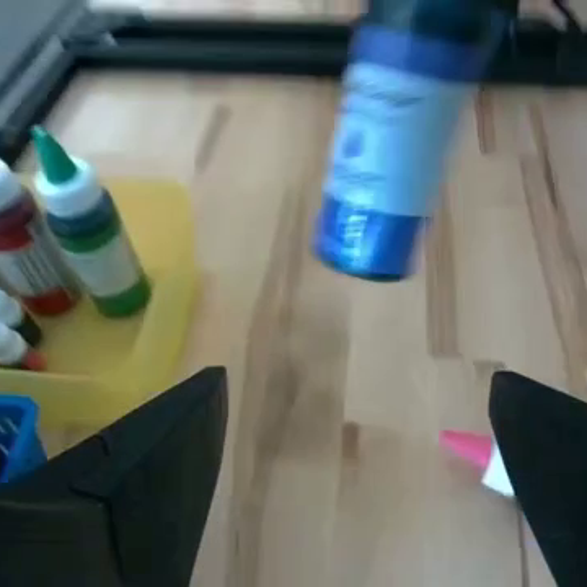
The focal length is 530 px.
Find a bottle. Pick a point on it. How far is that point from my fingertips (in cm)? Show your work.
Where the fingertips would meet: at (361, 391), depth ~ 11.0 cm
Bottle: at (85, 222), depth ~ 26.2 cm
Forward = object depth - fingertip depth = 26.2 - 11.0 = 15.2 cm
Right of the fingertips ~ -12.3 cm
Down from the fingertips ~ -5.7 cm
Total distance = sqrt(forward**2 + right**2 + down**2) = sqrt(15.2**2 + (-12.3)**2 + (-5.7)**2) = 20.4 cm
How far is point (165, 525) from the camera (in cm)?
7.4
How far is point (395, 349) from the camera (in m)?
0.306
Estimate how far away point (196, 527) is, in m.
0.088
